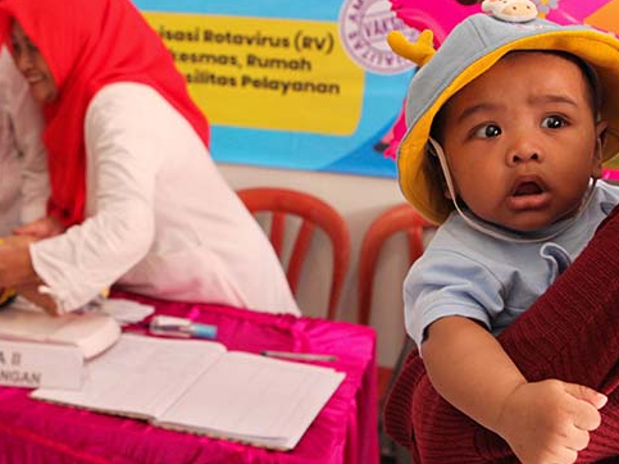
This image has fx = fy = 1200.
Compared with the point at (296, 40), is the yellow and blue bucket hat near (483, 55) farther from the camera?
No
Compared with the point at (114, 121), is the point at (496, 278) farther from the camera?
No
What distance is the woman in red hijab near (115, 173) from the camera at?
1.75 meters
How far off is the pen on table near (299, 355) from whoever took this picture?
1.67 meters
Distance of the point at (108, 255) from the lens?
1.72 meters
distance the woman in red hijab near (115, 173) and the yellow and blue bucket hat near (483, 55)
0.83 meters
